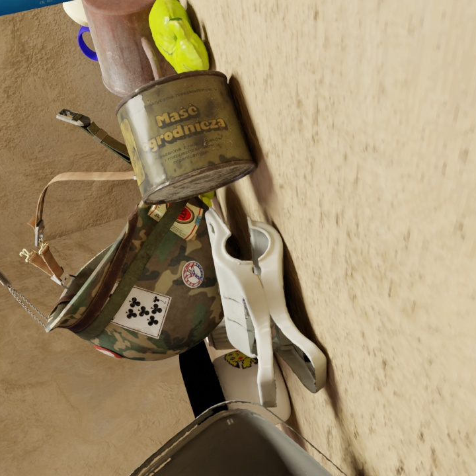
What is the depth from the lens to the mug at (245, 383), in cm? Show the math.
Opposite edges: (210, 347), (289, 418)
Actual size across the view ≈ 12.4 cm
Size in the image = √((289 − 210)² + (418 − 347)²) = 106 px
Focal length ≈ 610 px
Distance from the camera = focal length × actual size / size in the image = 610 × 12.4 / 106 = 71.4 cm
